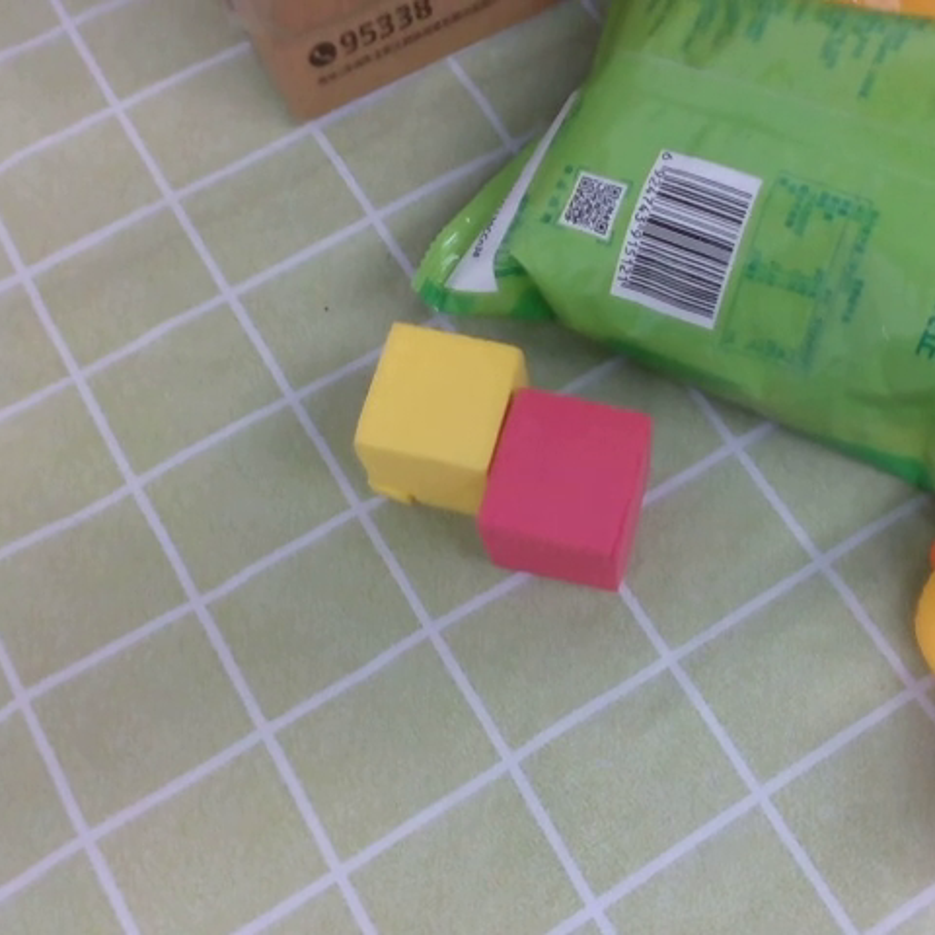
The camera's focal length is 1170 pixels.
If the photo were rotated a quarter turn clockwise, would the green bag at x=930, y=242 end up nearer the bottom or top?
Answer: bottom
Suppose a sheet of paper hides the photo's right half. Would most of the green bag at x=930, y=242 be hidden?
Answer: yes
